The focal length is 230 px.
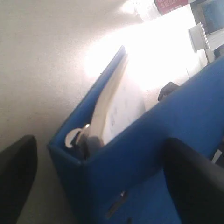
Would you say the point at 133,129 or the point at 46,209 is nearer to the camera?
the point at 133,129

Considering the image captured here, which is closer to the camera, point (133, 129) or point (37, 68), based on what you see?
point (133, 129)

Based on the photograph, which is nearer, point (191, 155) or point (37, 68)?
point (191, 155)

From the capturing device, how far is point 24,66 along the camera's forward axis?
0.158 meters

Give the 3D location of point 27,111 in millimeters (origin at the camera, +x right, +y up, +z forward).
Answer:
(-56, 0, 151)

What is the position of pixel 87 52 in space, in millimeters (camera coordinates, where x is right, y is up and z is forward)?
(-25, 62, 235)

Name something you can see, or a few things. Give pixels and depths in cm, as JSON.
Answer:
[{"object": "binder", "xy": [192, 117], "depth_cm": 14.1}]

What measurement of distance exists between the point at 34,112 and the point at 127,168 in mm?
83

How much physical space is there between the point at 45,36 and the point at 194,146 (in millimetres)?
143

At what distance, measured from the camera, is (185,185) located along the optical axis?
0.101 m

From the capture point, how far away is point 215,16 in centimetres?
287.1

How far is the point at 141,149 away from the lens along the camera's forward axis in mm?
108

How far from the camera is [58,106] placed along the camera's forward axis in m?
0.178

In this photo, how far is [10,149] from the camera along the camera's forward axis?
0.097 m

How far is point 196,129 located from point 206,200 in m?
0.077

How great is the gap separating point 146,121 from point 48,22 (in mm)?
139

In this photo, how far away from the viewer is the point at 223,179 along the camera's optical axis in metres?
0.081

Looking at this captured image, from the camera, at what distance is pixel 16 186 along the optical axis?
9.4 cm
